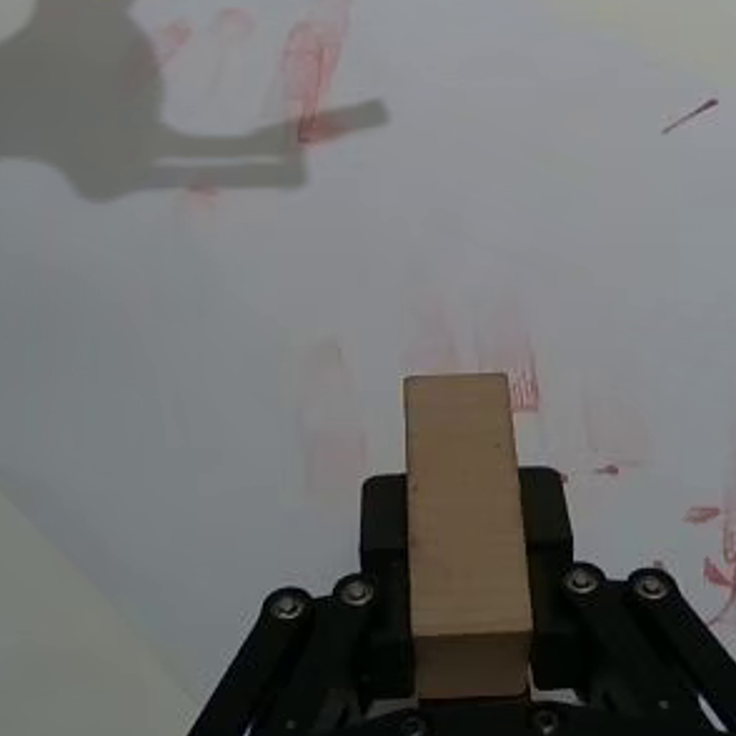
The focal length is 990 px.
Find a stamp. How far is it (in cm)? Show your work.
Position in the image: (464, 489)
Opposite edges: (409, 538), (524, 532)
Apparent span = √((524 - 409)² + (538 - 532)²) = 115 px
Actual span ≈ 1.7 cm
Depth = focal length · actual span / apparent span = 990 · 1.7 / 115 = 14.6 cm
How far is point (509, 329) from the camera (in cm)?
23.1
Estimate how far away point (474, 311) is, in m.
0.234
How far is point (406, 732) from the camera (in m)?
0.109
